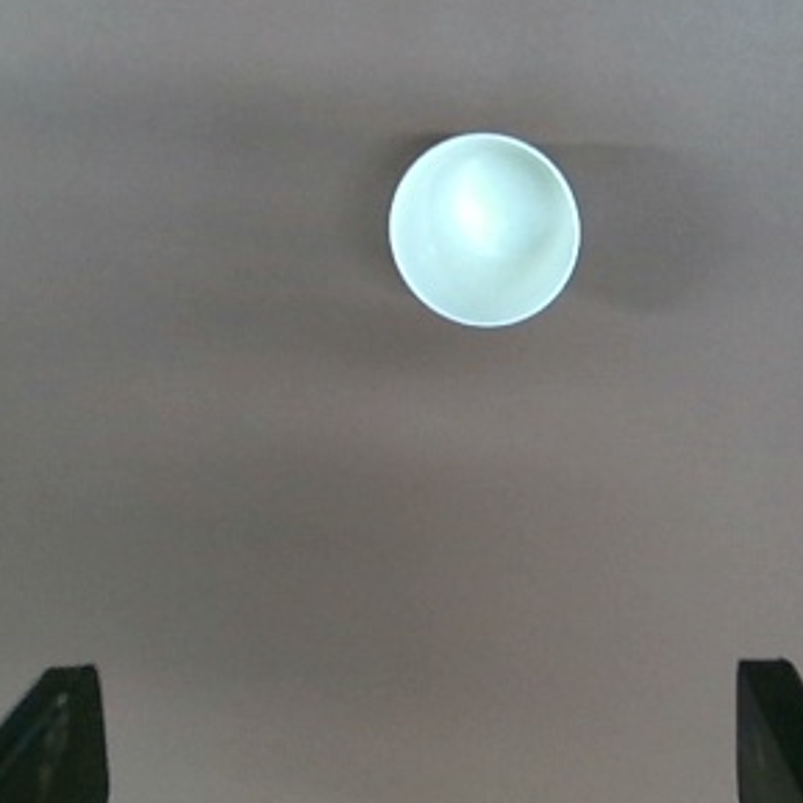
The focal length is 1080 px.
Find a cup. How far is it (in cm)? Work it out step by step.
Position in the image: (487, 232)
Endpoints: (416, 161), (553, 299)
Size in pixels = √((553 - 416)² + (299 - 161)²) = 194 px
Physical size ≈ 8.0 cm
Distance = focal length × physical size / size in pixels = 1080 × 8.0 / 194 = 44.5 cm
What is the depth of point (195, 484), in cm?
55.5
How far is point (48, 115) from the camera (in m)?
0.525
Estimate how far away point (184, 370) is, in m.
0.543
